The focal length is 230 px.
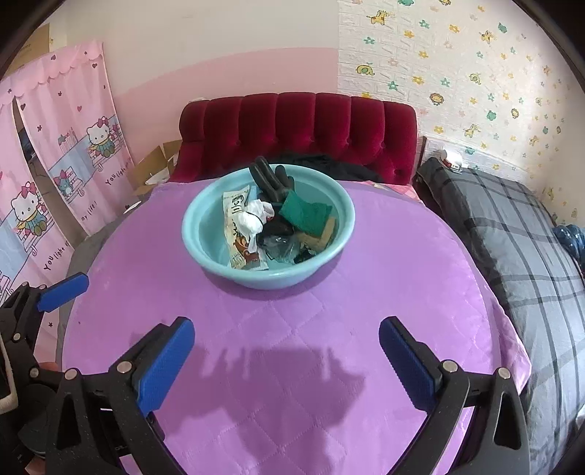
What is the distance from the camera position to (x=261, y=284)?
312 millimetres

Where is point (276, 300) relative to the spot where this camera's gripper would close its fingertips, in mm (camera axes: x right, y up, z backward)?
(-20, -36, -212)

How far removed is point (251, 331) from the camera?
1.013 ft

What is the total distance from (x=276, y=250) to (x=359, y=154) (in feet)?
2.817

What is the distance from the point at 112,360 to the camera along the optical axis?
0.850ft

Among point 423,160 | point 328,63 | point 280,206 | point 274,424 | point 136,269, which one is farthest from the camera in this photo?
point 423,160

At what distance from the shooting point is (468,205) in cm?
78.2

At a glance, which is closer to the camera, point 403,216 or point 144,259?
point 144,259

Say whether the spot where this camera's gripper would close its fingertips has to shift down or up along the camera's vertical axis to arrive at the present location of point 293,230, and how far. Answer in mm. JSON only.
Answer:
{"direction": "up", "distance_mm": 73}

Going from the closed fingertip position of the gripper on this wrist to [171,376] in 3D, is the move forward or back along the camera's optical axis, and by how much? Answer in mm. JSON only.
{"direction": "back", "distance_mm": 48}

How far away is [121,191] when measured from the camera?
116.1cm

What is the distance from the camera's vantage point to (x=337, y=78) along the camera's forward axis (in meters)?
0.863

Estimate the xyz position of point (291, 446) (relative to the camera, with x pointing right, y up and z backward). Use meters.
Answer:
(0.004, -0.238, -0.201)

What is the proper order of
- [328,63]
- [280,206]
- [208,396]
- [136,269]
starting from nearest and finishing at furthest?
[208,396] < [280,206] < [136,269] < [328,63]

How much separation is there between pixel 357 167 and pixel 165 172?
1.071 m

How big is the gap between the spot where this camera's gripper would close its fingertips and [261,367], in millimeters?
190

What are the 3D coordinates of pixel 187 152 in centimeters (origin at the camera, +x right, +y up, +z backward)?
(-53.7, 53.7, -101.7)

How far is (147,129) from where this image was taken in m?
1.103

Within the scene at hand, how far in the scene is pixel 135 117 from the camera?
1.023 m

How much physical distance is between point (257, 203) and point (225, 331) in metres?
0.196

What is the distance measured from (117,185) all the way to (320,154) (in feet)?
4.187

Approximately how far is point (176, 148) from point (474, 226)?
1.697 meters

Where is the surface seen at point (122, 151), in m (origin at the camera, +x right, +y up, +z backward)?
(-1.120, 0.691, -1.095)

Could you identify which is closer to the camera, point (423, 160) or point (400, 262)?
point (400, 262)

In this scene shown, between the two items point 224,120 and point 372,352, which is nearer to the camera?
point 372,352

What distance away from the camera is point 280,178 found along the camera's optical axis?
380 millimetres

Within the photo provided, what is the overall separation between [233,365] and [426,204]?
1.314 meters
